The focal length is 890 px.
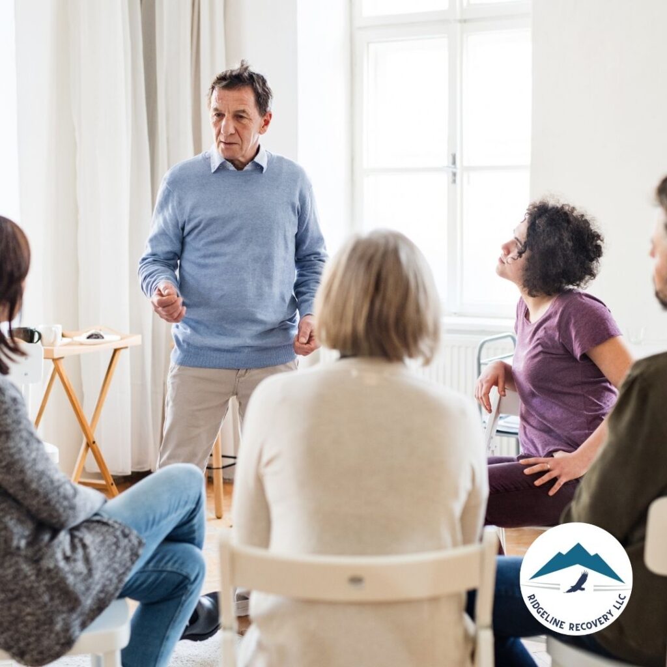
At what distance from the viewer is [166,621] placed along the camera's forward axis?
6.42ft

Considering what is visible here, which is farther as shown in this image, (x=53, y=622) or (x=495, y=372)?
(x=495, y=372)

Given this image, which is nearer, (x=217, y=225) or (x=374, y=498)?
(x=374, y=498)

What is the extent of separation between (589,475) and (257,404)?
0.56 metres

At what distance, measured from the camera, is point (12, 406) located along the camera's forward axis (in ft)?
4.91

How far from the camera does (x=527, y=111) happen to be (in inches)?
176

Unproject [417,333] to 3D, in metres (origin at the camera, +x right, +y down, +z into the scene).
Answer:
(0.14, 0.00, 1.42)

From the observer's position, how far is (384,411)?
52.5 inches

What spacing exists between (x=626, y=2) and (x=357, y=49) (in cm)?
151

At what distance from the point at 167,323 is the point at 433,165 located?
1624 mm

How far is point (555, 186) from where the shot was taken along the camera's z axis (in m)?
3.94

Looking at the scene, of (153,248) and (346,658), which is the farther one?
(153,248)

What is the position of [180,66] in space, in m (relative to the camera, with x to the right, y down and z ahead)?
(-0.73, -1.27, 4.23)

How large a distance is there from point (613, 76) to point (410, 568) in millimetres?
3149

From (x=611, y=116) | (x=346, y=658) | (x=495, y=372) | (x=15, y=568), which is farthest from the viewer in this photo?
(x=611, y=116)

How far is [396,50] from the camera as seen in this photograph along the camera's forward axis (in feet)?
15.5

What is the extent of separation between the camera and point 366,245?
1437 mm

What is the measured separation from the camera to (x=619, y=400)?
56.5 inches

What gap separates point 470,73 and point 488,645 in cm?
374

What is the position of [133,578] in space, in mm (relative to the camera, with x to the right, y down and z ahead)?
(-420, 516, 1866)

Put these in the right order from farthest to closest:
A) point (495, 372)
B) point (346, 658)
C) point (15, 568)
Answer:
point (495, 372)
point (15, 568)
point (346, 658)

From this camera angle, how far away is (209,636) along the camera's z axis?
2.53 meters

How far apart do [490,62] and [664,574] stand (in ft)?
11.9
